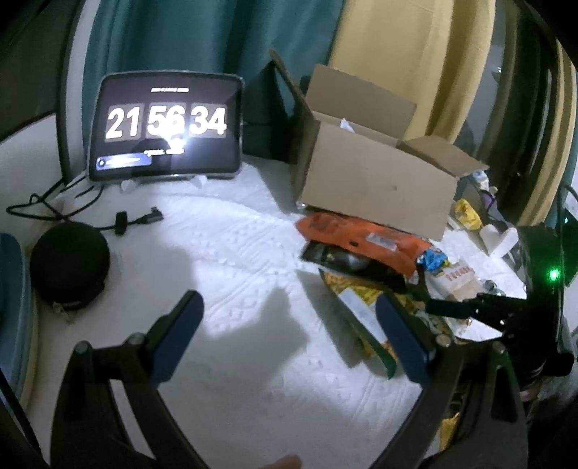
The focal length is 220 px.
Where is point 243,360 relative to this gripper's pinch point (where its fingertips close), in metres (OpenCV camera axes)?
(-0.032, 0.056, 0.007)

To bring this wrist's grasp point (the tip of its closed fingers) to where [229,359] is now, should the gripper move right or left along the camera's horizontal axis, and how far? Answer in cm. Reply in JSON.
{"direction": "left", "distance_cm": 4.1}

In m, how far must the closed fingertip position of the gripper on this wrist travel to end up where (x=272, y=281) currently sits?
0.076

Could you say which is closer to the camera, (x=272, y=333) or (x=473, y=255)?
(x=272, y=333)

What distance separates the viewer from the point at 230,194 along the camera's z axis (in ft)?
1.009

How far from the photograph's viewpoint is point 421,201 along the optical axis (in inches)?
11.40

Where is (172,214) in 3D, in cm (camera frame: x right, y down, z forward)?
(-13.8, -2.3, 23.8)

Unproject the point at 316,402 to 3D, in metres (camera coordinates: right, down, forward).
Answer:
(0.021, 0.120, 0.123)

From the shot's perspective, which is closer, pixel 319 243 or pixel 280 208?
pixel 319 243

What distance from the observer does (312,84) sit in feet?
1.276

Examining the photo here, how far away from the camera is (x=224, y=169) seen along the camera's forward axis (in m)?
0.325

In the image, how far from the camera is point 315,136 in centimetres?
25.1

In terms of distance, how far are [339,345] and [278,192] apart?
0.830 ft

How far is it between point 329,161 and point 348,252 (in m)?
0.114

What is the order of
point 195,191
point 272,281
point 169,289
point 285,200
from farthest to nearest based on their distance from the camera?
point 285,200, point 195,191, point 272,281, point 169,289

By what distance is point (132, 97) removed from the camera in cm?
22.0

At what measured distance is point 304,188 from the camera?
267mm

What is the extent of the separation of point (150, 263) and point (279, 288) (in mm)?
125

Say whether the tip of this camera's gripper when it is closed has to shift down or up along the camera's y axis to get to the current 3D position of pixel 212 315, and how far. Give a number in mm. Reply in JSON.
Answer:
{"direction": "down", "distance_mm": 30}

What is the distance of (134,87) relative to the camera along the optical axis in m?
0.217

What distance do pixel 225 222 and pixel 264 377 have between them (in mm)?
177

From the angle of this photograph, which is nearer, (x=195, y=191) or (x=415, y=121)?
(x=195, y=191)

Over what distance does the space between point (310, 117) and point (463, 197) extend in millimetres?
583

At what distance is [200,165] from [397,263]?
293mm

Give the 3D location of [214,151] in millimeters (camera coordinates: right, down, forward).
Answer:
(-113, -126, 310)

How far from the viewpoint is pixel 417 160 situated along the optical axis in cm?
26.9

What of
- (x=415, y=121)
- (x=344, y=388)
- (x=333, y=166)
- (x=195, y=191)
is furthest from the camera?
(x=415, y=121)
